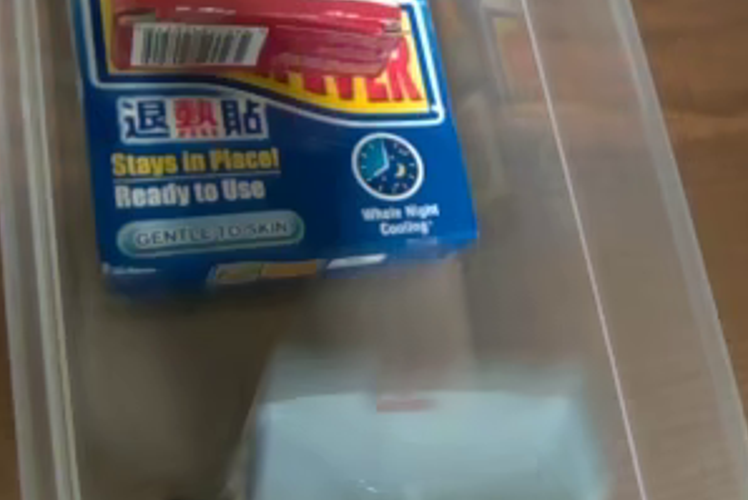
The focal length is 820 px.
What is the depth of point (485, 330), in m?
0.263
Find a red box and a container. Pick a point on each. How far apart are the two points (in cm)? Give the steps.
Red box: pixel (219, 11), depth: about 18.8 cm
Container: pixel (576, 297), depth: about 28.0 cm
Gap across the image: about 11.9 cm
Depth gap = 28.0 - 18.8 = 9.2 cm
Total distance = sqrt(gap across the image^2 + depth gap^2) = sqrt(11.9^2 + 9.2^2) = 15.0 cm
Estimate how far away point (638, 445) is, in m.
0.272
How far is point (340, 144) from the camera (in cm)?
22.4
